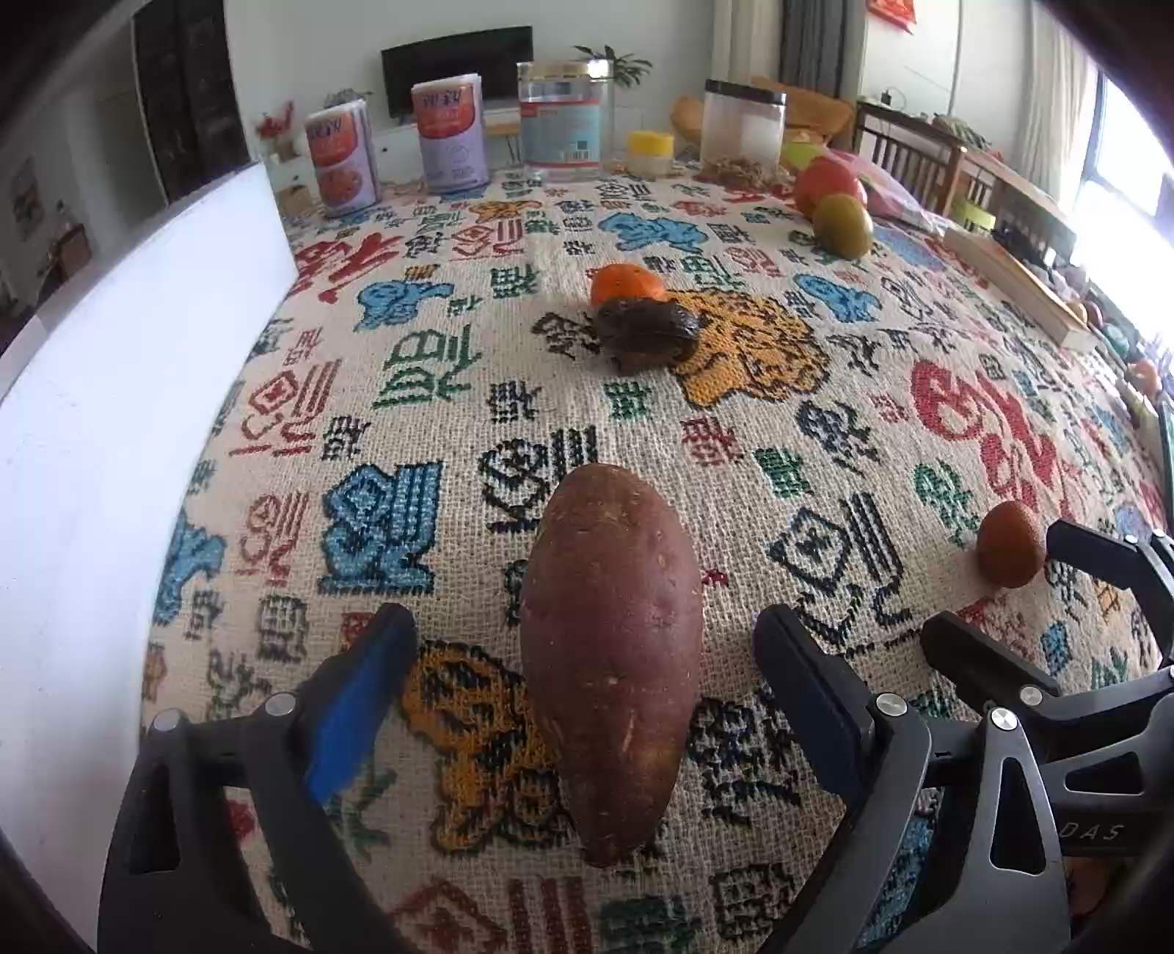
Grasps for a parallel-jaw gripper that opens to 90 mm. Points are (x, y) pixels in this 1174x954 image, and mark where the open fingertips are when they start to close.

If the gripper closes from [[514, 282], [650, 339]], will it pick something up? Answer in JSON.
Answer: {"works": false, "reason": "finger_hits_object"}

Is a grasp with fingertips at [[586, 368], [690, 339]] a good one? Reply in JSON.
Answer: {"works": true}

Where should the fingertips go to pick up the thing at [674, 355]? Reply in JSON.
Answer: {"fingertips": [[540, 371], [725, 335]]}

